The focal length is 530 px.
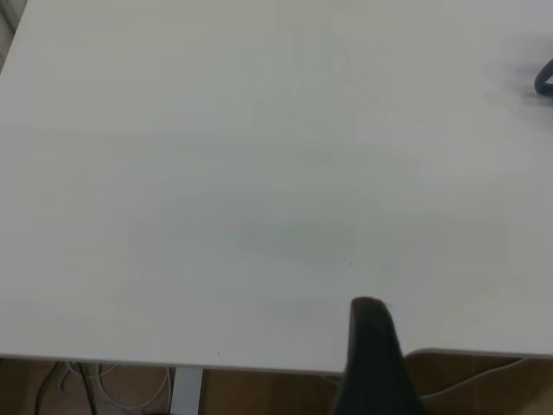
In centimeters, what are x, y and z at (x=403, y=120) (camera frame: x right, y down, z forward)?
(12.9, -9.9, 56.4)

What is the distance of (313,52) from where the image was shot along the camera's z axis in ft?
1.979

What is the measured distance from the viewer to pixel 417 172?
53.7cm

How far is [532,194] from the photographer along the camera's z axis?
20.71 inches

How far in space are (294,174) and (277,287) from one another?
0.120 meters

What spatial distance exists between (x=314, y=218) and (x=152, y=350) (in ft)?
0.626

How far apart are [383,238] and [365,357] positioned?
41.6cm

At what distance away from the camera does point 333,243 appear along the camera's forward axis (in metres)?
0.503

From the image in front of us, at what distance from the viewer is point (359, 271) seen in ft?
1.611

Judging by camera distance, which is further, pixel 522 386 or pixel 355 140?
pixel 522 386

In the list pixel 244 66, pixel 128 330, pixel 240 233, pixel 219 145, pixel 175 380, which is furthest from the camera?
pixel 175 380

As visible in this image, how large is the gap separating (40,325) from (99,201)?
0.413 ft

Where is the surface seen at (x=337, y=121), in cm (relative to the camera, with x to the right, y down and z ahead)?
(5.8, -9.8, 56.3)

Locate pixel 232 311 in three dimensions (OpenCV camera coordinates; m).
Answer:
(-0.045, 0.088, 0.474)

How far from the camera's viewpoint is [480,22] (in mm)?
623

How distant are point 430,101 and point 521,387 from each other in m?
1.069

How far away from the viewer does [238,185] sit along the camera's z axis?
529 millimetres

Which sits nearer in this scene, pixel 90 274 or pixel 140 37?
pixel 90 274

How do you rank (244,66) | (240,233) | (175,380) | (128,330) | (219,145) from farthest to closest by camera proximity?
(175,380) → (244,66) → (219,145) → (240,233) → (128,330)

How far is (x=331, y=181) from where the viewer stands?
0.532 m

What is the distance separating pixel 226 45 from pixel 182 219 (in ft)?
0.726

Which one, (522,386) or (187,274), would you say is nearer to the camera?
(187,274)

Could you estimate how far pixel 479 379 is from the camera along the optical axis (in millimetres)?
1370
